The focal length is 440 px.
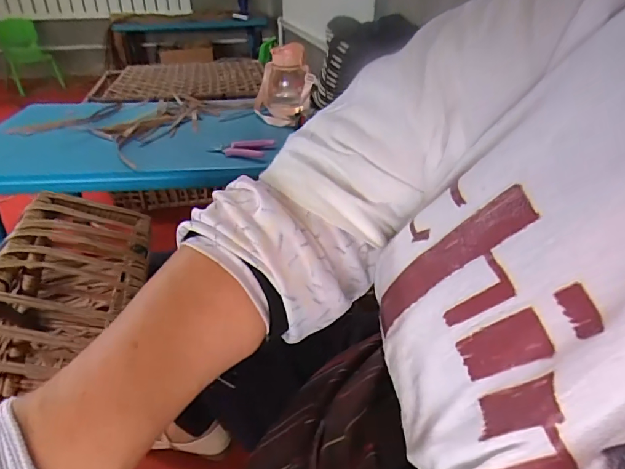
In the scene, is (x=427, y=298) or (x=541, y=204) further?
(x=427, y=298)

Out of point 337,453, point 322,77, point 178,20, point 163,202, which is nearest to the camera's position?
point 337,453

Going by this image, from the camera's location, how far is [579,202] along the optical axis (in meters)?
0.16

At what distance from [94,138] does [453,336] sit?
3.504 feet

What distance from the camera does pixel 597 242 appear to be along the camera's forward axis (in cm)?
15.6

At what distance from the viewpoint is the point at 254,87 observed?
1.37 m

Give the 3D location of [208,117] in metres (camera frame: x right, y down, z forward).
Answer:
(-0.273, -0.306, 1.129)

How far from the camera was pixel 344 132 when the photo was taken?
25.4 centimetres

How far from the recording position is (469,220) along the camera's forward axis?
194mm

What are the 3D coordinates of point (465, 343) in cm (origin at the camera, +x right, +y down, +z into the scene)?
(6.4, 4.6, 18.6)

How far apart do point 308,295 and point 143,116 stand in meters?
1.05

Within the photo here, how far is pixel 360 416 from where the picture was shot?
29.9 centimetres

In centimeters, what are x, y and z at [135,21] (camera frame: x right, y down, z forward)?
(-90.7, -108.7, 219.2)

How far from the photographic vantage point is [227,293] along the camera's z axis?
221mm

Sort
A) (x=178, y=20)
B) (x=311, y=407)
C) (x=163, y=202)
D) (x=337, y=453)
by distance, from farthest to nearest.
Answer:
(x=178, y=20), (x=163, y=202), (x=311, y=407), (x=337, y=453)

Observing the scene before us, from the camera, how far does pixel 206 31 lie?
81.72 inches

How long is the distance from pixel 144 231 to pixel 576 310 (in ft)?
1.55

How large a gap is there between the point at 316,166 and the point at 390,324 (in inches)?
3.86

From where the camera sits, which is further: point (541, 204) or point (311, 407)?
point (311, 407)

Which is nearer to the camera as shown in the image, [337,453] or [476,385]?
[476,385]

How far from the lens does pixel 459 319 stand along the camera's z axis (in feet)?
0.62

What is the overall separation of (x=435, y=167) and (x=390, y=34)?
860 mm

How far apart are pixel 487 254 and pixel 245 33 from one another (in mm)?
2165
